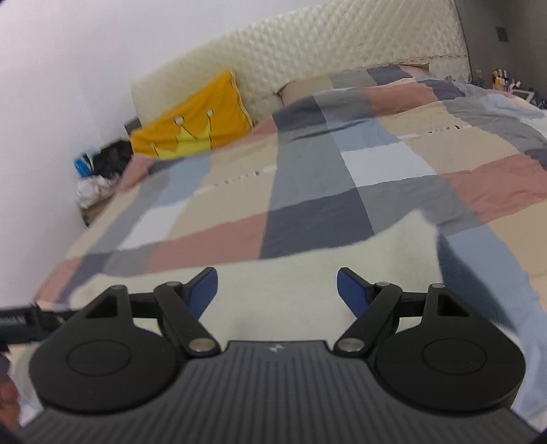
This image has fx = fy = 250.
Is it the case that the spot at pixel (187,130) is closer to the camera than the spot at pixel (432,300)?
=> no
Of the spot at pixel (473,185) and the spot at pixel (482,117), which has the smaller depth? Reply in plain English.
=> In this photo, of the spot at pixel (473,185) and the spot at pixel (482,117), the one closer to the camera is the spot at pixel (473,185).
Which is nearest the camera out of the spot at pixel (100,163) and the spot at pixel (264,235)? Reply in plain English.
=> In this photo, of the spot at pixel (100,163) and the spot at pixel (264,235), the one closer to the camera is the spot at pixel (264,235).
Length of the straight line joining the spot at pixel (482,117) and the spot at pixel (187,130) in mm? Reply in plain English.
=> The real-world distance between the spot at pixel (482,117) and the spot at pixel (187,130) is approximately 1128 mm.
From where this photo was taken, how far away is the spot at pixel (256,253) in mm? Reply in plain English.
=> From the viewpoint of this photo, the spot at pixel (256,253) is 369 mm away.
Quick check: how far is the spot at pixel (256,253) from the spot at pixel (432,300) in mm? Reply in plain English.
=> As the crow flies, the spot at pixel (256,253) to the spot at pixel (432,300) is 309 mm.
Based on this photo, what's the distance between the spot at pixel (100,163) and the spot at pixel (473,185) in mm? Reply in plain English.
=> In the real scene, the spot at pixel (100,163) and the spot at pixel (473,185) are separated by 1653 mm, point to point.
